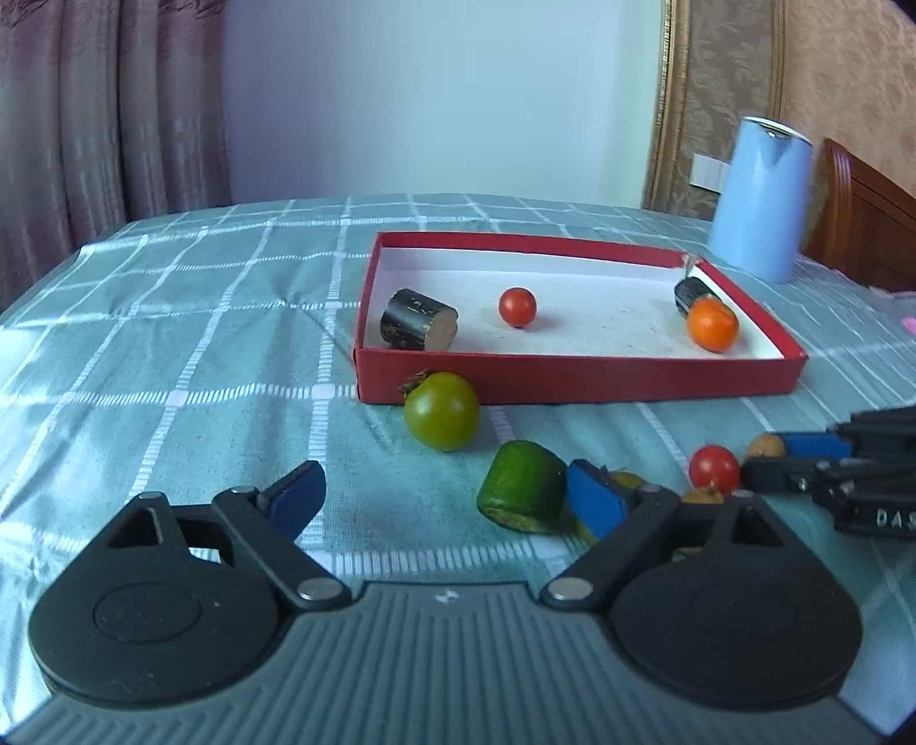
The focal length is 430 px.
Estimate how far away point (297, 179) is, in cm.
112.1
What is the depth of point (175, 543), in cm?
6.6
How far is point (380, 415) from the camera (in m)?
0.212
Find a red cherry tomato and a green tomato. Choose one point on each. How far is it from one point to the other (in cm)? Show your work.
Red cherry tomato: pixel (516, 304), depth ≈ 28.0 cm
Green tomato: pixel (440, 410), depth ≈ 18.0 cm
Offset across the image ≈ 7.7 cm
Depth offset = 28.0 − 18.0 = 10.0 cm
Distance = √(offset across the image² + depth offset²) = √(7.7² + 10.0²) = 12.6 cm
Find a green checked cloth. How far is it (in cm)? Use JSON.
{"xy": [182, 360], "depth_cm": 23.5}
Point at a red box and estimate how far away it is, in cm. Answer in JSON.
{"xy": [628, 360], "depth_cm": 20.9}
